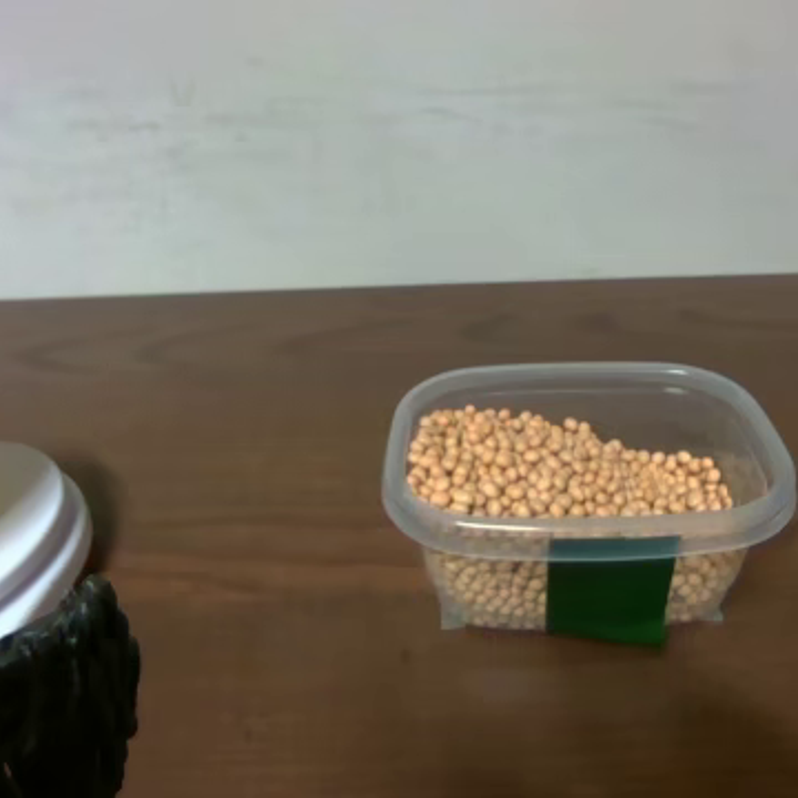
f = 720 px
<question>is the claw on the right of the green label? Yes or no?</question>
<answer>no</answer>
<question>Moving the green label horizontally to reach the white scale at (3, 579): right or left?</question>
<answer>left</answer>
